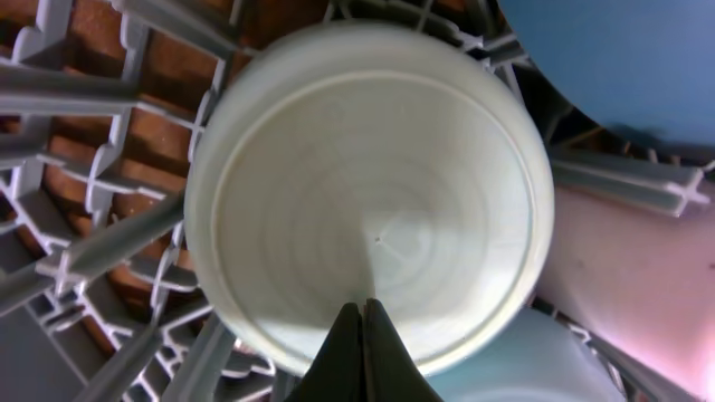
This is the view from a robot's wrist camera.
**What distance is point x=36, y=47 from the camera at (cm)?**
About 15.0 cm.

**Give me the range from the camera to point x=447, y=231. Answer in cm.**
About 10.5 cm.

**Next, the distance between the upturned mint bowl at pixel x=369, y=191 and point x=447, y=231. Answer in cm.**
About 2.6 cm.

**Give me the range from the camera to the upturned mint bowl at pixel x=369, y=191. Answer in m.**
About 0.101 m.

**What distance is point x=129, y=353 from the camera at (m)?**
About 0.163 m.

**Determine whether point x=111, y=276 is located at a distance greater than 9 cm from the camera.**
Yes.

